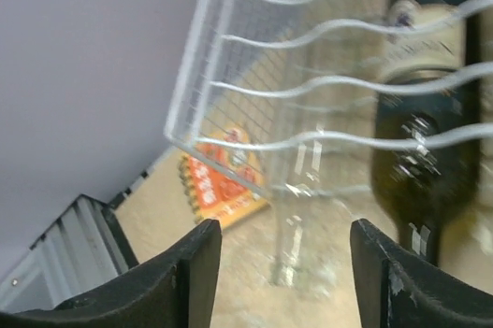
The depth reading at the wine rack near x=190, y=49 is 0.271 metres.
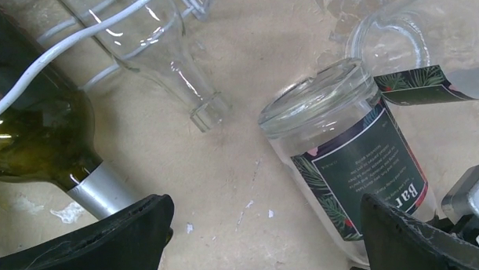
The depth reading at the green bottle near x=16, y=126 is 0.182 metres.
